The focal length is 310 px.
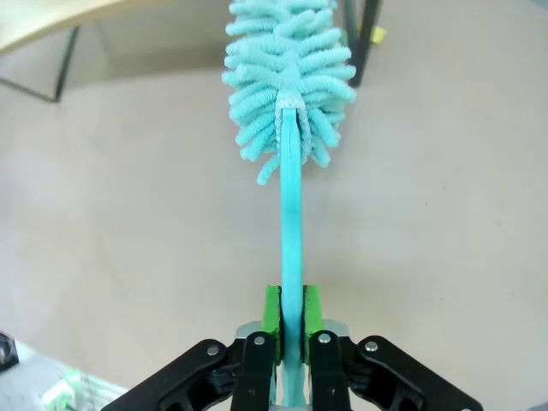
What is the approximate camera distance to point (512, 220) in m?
0.273

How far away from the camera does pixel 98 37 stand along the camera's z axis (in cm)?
33.6

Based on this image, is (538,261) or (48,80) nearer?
(538,261)

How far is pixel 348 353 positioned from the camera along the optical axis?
101mm

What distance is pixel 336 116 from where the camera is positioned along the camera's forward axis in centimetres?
15.6

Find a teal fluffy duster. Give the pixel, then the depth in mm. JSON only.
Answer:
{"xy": [287, 77], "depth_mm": 135}

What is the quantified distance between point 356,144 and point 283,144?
18.4cm

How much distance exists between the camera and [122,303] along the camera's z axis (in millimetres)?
334

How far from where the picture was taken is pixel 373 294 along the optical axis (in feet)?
0.971

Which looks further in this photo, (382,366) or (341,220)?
(341,220)

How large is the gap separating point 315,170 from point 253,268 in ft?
0.384

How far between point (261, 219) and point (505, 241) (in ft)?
0.899

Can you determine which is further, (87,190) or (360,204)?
(87,190)

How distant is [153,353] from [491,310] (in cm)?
40.3

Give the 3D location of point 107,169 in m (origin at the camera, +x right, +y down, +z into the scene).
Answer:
(-0.200, -0.052, 0.333)

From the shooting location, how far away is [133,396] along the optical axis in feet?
0.252

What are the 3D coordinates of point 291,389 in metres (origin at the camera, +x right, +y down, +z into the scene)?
(0.008, 0.078, 0.121)

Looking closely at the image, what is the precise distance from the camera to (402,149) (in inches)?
11.40
